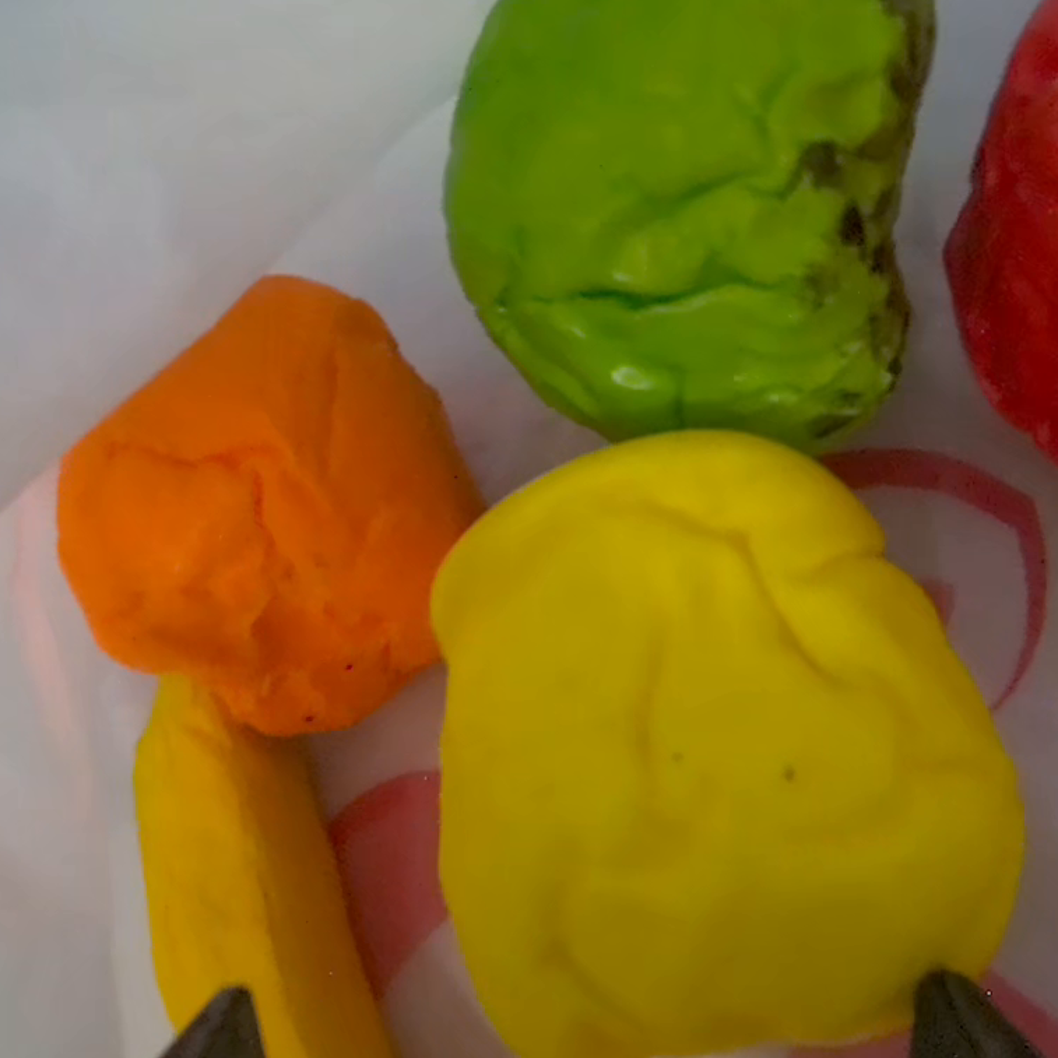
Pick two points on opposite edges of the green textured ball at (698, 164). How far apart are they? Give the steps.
Actual size ≈ 5.2 cm
Edge pixels: (452, 143), (900, 182)
Size in pixels = sqrt((900 - 452)^2 + (182 - 143)^2) = 450 px
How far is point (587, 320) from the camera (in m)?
0.108
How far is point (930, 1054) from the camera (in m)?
0.088
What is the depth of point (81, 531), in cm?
13.5
